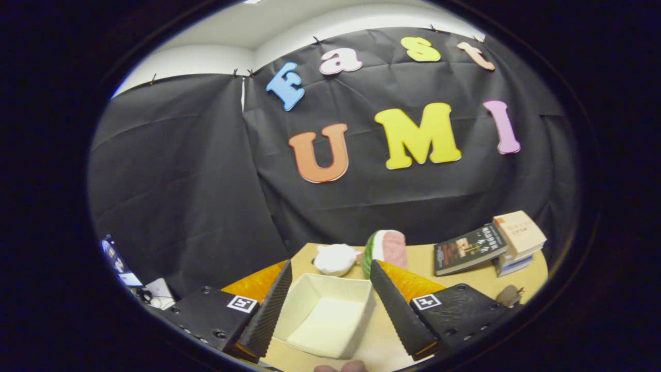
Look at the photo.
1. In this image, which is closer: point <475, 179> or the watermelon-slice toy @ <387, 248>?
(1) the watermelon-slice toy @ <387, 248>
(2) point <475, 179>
(1)
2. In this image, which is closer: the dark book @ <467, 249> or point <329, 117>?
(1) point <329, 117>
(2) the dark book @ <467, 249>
(2)
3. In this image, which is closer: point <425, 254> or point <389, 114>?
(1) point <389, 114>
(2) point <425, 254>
(2)
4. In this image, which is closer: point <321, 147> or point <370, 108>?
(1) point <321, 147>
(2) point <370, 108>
(2)
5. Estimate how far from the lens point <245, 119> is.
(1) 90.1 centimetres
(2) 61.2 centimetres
(1)
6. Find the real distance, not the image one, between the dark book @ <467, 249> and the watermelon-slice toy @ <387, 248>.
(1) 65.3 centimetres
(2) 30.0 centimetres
(2)
